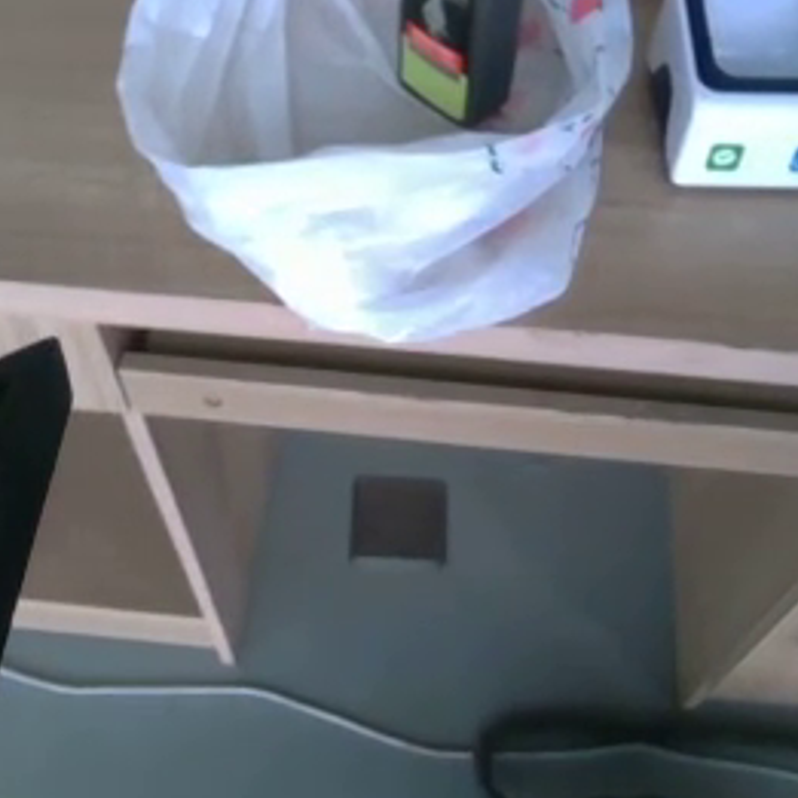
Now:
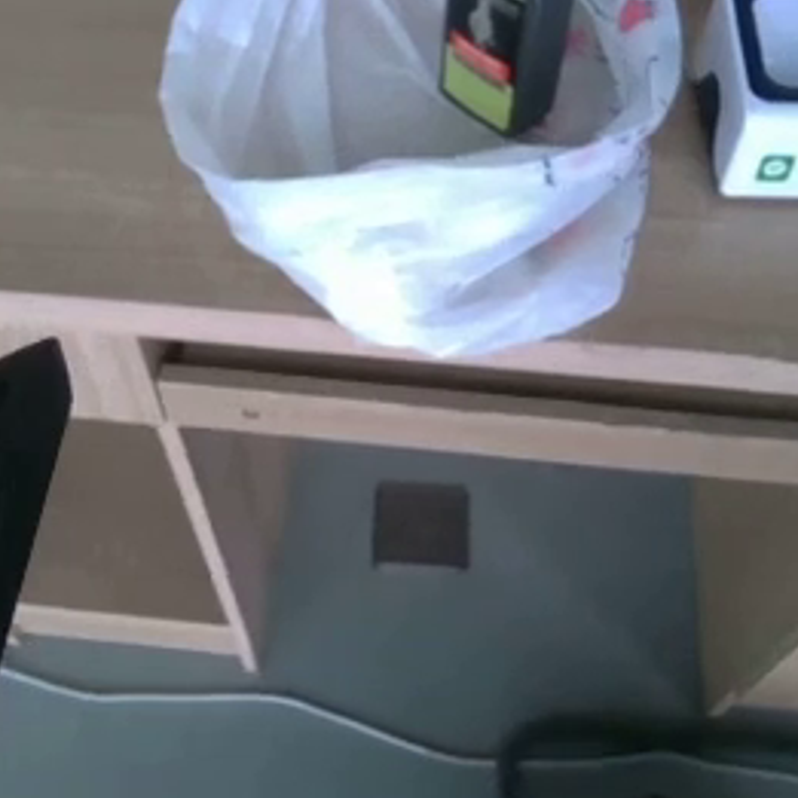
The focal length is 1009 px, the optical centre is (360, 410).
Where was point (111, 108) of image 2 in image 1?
[73, 99]
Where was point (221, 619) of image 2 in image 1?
[195, 611]
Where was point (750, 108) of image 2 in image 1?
[699, 98]
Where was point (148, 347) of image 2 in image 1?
[108, 334]
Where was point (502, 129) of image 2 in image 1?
[458, 119]
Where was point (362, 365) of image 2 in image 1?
[319, 352]
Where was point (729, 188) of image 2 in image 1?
[679, 176]
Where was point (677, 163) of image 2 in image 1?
[631, 153]
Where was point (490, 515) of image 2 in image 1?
[467, 507]
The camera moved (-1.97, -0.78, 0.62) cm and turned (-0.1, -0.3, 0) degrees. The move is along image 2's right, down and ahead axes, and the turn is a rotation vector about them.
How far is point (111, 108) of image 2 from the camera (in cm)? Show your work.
Match in image 1: (73, 99)
Lens distortion: small
Corrected for the turn = (73, 99) rotated by (0.1, 0.3, 0) degrees = (79, 98)
Parallax in x = 79 - 111 = -32 px
Pixels from centre = 79 - 360 = -281 px
Depth = (focal length * move right - pixels from centre * move ahead) / parallax = (1009 * (-1.97) - (-281) * 0.62) / (-32) = (-1987.73 - (-174.22)) / (-32) = -1813.51 / (-32) = 56.7 cm
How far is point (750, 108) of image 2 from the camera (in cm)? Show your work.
Match in image 1: (699, 98)
Lens distortion: small
Corrected for the turn = (699, 98) rotated by (0.1, 0.3, 0) degrees = (705, 96)
Parallax in x = 705 - 750 = -45 px
Pixels from centre = 705 - 360 = 345 px
Depth = (focal length * move right - pixels from centre * move ahead) / parallax = (1009 * (-1.97) - 345 * 0.62) / (-45) = (-1987.73 - 213.9) / (-45) = -2201.63 / (-45) = 48.9 cm
